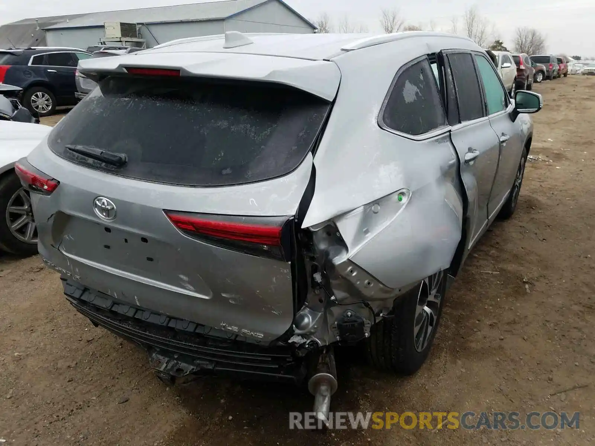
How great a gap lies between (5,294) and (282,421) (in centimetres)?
259

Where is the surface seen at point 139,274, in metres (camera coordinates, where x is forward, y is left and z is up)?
(2.02, 0.68, -0.22)

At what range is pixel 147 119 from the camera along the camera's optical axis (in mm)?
2068

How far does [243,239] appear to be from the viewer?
5.63 feet

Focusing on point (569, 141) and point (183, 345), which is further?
point (569, 141)

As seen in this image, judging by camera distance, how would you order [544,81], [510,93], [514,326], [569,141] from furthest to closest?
[544,81] > [510,93] > [569,141] > [514,326]

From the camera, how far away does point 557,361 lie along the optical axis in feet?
9.34

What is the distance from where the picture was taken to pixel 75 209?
2.05 m

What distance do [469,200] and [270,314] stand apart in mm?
1413

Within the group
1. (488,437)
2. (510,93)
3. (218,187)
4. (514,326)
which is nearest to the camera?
(218,187)

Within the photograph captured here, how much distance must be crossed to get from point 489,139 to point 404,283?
5.63 ft

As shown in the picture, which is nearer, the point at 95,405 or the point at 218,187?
the point at 218,187

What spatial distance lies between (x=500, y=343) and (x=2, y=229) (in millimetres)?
4012

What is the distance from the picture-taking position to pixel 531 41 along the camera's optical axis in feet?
246

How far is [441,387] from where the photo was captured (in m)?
2.63

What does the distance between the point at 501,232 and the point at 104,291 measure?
399 centimetres

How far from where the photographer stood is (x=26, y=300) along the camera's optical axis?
3.59 metres

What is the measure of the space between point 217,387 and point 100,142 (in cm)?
147

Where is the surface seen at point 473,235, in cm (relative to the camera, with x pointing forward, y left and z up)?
(312, -117, -8)

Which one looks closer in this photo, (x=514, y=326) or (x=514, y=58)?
(x=514, y=326)

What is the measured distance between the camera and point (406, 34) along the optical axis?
267cm

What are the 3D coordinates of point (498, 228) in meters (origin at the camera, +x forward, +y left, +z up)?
(4.93, -2.11, -0.05)

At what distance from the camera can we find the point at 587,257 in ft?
13.9
